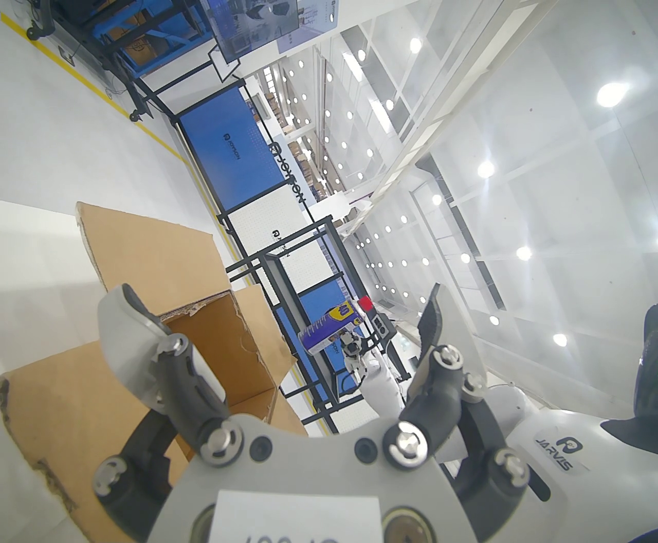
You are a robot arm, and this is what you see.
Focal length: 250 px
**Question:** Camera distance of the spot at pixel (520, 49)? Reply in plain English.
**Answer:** Looks like 3.19 meters.

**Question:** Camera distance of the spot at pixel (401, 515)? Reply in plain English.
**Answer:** Looks like 0.05 meters.

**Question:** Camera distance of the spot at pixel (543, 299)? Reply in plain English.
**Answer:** Looks like 4.39 meters.

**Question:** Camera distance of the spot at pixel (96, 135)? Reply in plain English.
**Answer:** Looks like 1.57 meters.

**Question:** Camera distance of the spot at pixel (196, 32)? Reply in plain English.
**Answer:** Looks like 2.28 meters.

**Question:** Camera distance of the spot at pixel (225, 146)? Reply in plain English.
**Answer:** Looks like 3.22 meters.

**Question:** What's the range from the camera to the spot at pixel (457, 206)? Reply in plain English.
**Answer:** Roughly 5.12 meters.

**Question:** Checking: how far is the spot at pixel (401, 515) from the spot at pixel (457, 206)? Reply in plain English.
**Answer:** About 6.09 meters.

